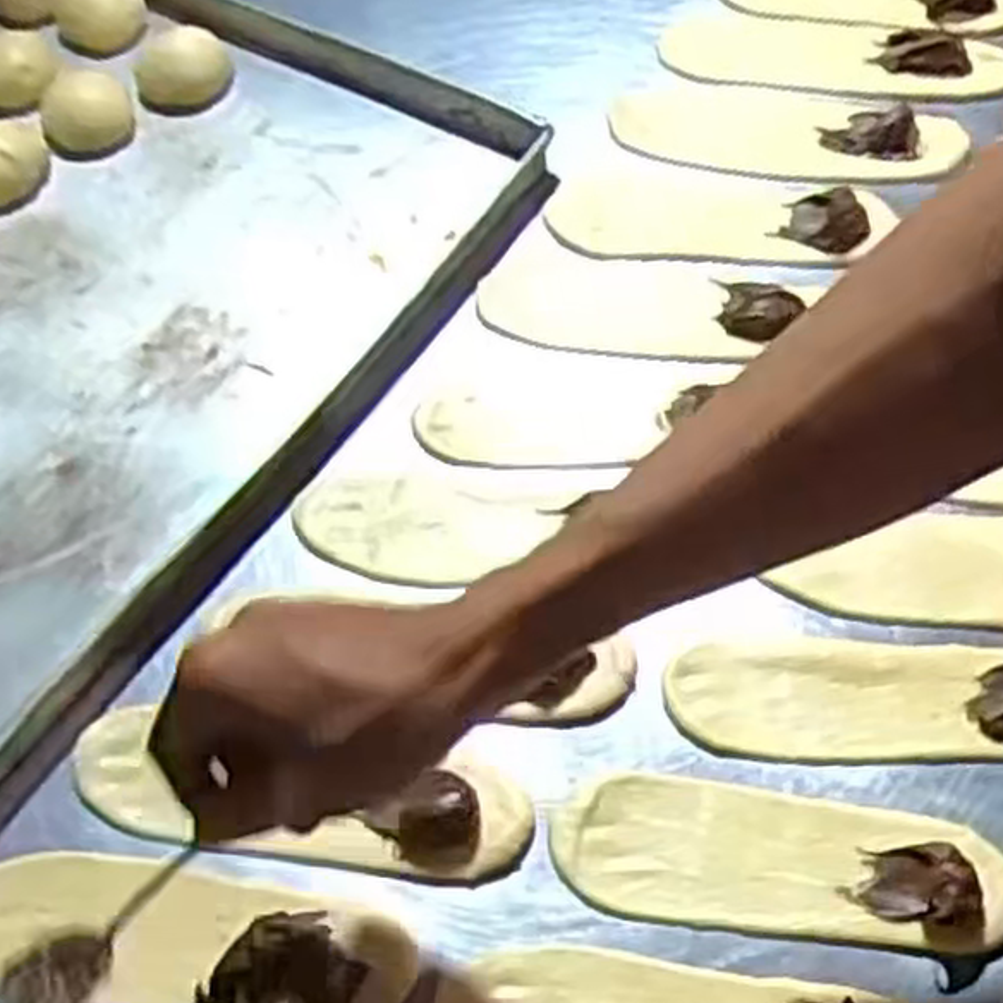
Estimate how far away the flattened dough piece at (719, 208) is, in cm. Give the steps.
Endpoints: (545, 208), (897, 221)
Actual size ≈ 20.7 cm
Size in pixels = √((897 - 545)² + (221 - 208)²) = 352 px
Focal length ≈ 1270 px
Distance from the camera = focal length · actual size / size in pixels = 1270 · 20.7 / 352 = 74.7 cm
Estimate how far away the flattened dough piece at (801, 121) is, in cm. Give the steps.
Endpoints: (608, 114), (965, 158)
Actual size ≈ 21.9 cm
Size in pixels = √((965 - 608)² + (158 - 114)²) = 360 px
Distance from the camera = focal length · actual size / size in pixels = 1270 · 21.9 / 360 = 77.3 cm
